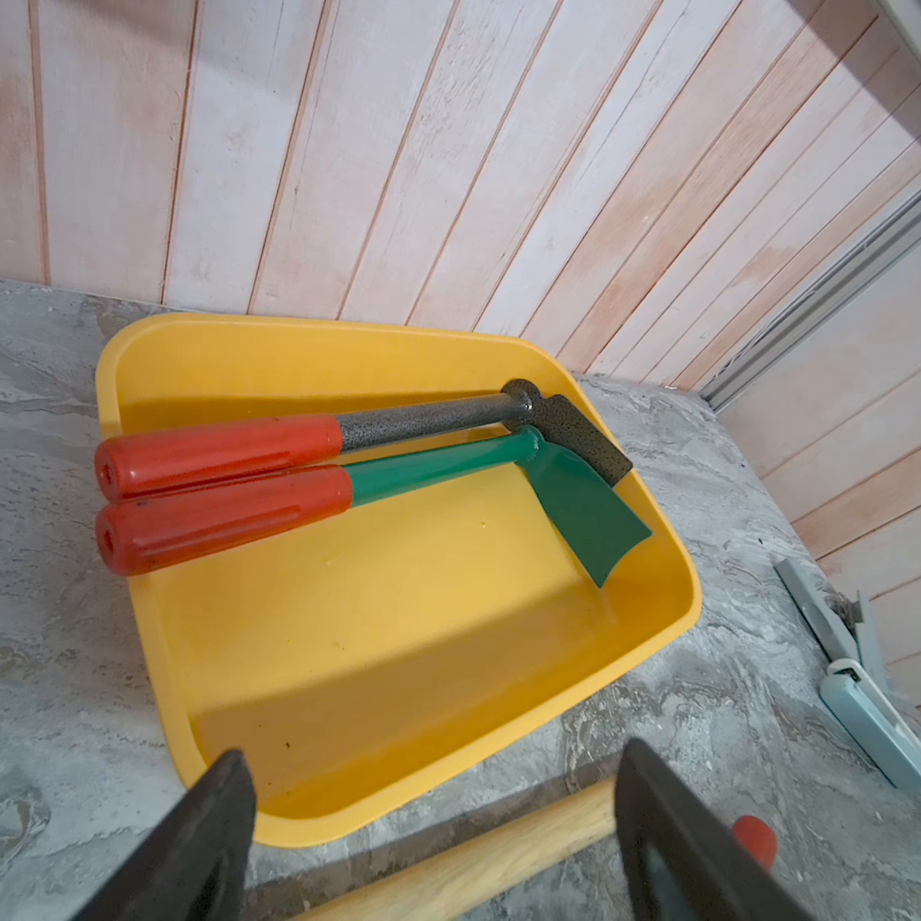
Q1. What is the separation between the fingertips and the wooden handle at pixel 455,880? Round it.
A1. Measured at the fingertips, my distance to the wooden handle at pixel 455,880 is 0.19 metres.

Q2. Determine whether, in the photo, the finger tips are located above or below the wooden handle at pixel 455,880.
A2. The finger tips appear above the wooden handle at pixel 455,880 in the photo.

